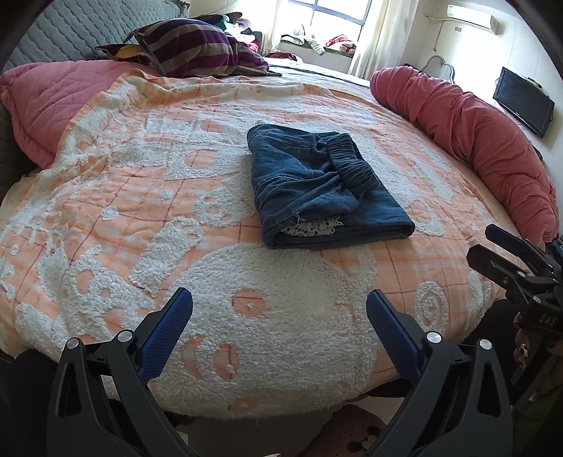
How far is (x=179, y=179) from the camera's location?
0.245 meters

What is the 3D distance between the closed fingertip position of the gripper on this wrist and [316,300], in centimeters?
5.6

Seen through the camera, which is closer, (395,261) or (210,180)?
(395,261)

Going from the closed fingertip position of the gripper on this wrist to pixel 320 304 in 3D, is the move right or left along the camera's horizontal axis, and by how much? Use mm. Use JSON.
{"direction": "right", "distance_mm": 34}

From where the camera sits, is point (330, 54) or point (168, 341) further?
point (330, 54)

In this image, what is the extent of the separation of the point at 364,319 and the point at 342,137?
0.695 feet

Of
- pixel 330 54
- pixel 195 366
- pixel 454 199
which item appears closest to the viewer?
pixel 195 366

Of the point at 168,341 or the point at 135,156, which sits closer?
the point at 168,341

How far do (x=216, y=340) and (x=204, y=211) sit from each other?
12.8cm

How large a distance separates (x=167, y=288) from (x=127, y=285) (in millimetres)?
38

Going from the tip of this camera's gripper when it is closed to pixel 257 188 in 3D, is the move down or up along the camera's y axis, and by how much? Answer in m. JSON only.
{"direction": "up", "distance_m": 0.077}

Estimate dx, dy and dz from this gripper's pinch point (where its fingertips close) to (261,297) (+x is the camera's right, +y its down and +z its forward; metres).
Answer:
(-0.014, 0.017, 0.032)

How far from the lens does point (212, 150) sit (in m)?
0.303

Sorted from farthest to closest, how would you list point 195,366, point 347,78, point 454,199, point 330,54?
point 330,54, point 347,78, point 454,199, point 195,366

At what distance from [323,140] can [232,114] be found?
0.250m

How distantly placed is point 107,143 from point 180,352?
377mm

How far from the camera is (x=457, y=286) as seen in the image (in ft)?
0.653

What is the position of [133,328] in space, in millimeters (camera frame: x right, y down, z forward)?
(-109, 72, 123)

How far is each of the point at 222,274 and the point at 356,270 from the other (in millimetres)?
124

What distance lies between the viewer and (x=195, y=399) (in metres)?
0.116

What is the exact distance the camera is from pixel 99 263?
0.143 m

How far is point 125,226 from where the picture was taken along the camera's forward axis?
0.178 m

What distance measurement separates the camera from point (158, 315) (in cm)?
8.0

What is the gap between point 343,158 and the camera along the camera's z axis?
0.766 feet

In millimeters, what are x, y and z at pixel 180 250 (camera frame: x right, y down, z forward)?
(-87, 17, 177)

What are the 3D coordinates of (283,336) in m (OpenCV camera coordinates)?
(0.003, 0.078, 0.148)

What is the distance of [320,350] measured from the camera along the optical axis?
0.147 m
